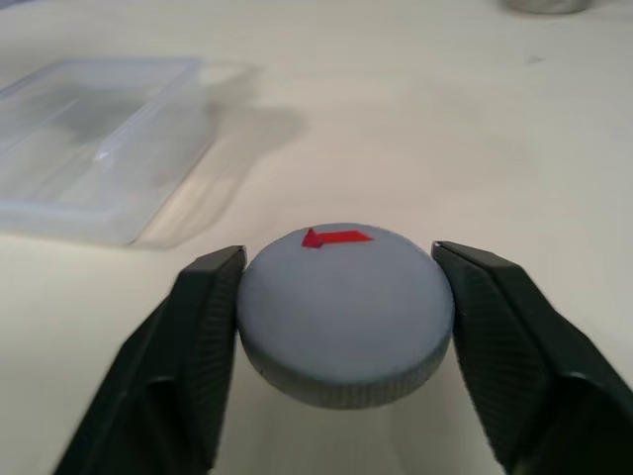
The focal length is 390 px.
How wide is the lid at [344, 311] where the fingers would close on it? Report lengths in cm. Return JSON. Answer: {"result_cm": 4.5}
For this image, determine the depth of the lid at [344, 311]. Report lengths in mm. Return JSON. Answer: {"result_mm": 80}
